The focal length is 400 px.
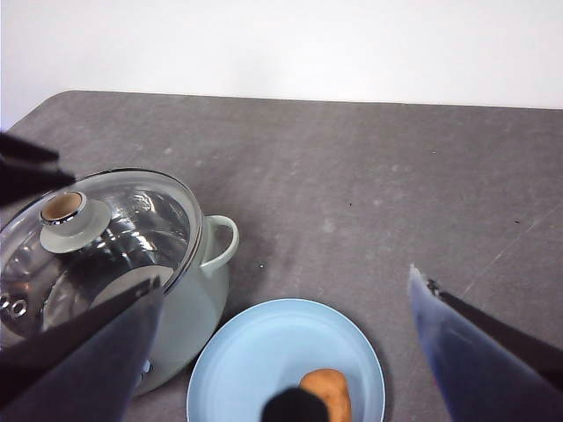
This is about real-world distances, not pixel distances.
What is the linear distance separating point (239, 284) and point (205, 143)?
1.107ft

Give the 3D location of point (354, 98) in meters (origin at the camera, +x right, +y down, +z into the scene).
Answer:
(0.132, -0.223, 0.798)

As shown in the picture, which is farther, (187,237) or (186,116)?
(186,116)

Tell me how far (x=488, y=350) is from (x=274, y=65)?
2.554 ft

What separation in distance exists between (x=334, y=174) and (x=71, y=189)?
1.240 feet

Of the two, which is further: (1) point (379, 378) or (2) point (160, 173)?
(2) point (160, 173)

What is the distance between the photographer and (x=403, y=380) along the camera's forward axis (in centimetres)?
41.6

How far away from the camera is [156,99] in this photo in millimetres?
902

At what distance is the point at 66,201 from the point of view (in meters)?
0.38

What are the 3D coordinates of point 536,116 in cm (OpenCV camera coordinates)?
(42.7, -16.1, 68.7)

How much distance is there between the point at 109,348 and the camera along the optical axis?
9.6cm

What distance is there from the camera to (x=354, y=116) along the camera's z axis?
0.76 metres

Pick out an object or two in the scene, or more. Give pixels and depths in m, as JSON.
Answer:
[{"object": "plate", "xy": [264, 351], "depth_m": 0.452}, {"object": "potato", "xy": [326, 387], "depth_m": 0.367}, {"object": "lid", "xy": [132, 237], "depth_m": 0.522}, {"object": "dark grey table", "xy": [396, 175], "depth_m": 0.629}]

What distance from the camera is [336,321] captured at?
0.45 m

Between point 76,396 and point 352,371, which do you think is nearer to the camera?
point 76,396

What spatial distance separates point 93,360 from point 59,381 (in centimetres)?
1.1

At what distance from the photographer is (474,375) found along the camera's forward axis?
9.7 cm

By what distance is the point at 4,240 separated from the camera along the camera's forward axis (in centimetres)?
43.1
